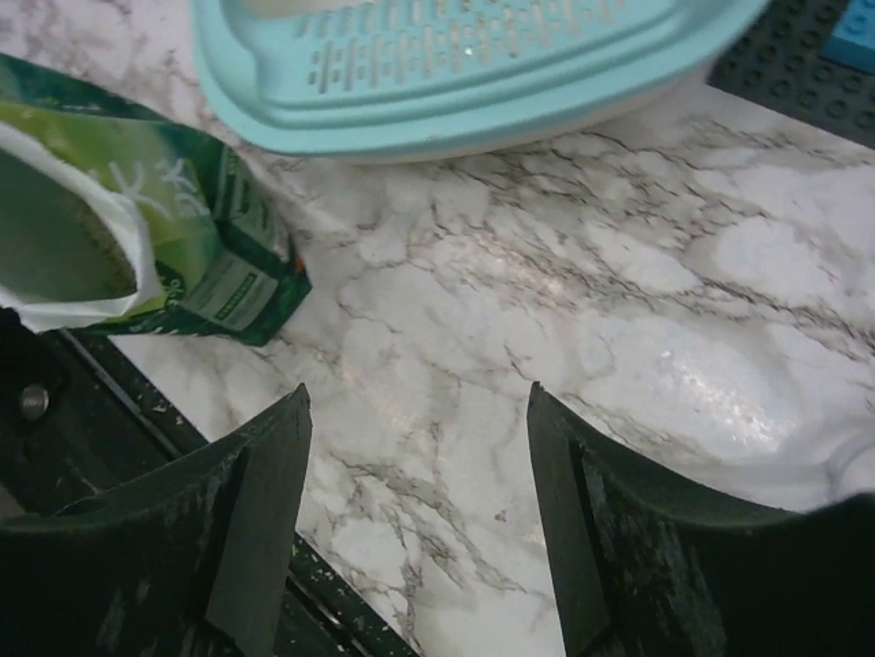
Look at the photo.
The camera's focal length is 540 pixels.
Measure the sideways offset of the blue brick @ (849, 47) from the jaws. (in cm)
23.2 centimetres to the right
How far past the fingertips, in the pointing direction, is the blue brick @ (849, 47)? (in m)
Roughly 0.224 metres
